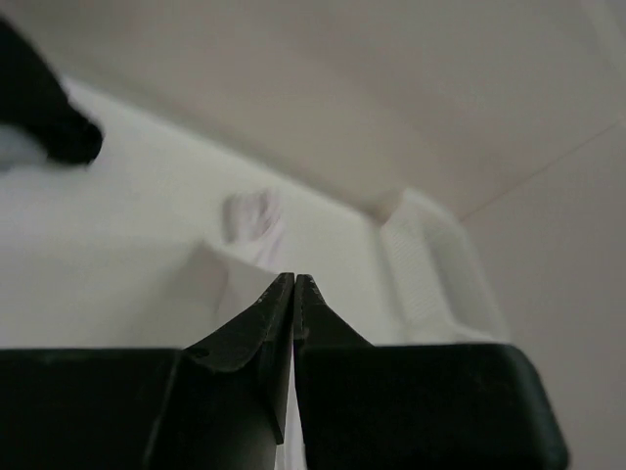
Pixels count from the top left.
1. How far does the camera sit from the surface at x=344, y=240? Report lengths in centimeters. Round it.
Looks like 80 cm.
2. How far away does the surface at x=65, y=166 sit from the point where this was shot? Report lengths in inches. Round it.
The camera is 19 in from the surface at x=65, y=166.
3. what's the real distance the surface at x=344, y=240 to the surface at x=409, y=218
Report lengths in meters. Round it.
Best guess: 0.23 m.
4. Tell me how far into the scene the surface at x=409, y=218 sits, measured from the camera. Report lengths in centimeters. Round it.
The surface at x=409, y=218 sits about 94 cm away.
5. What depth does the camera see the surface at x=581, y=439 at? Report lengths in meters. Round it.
Around 0.69 m.
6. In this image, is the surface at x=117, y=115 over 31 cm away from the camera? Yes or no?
yes
